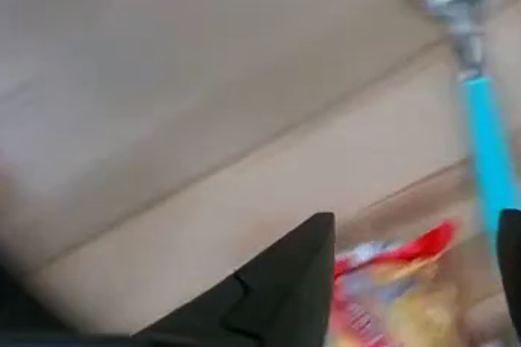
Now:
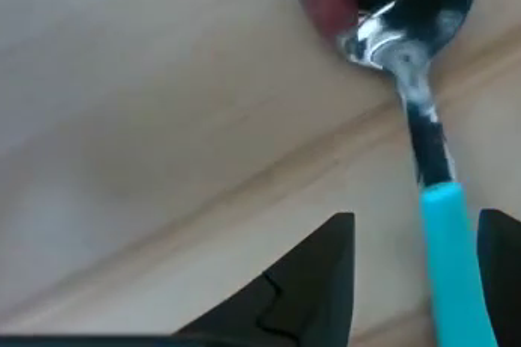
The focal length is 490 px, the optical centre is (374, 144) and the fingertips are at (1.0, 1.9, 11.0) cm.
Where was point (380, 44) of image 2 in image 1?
[440, 3]
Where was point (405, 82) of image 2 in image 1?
[455, 22]
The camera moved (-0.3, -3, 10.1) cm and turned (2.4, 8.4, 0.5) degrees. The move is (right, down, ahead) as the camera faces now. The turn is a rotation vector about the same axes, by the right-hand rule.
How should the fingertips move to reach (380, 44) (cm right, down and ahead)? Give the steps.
In image 1: (440, 3)
Lens distortion: small, but the parallax is too slight for a reliable depth
Depth ≈ 9.8 cm
Right of the camera = (x - centre x) · depth / focal length = (380 - 374) · 9.8 / 490 = 0.1 cm
Down from the camera = (y - centre y) · depth / focal length = (44 - 144) · 9.8 / 490 = -2.0 cm
Offset = (right, down, depth) - fingertips = (0.1, -2.0, 9.8) - (1.0, 1.9, 11.0) = (-0.9, -3.9, -1.2) cm
If I closed now, would that point be between the fingertips? no
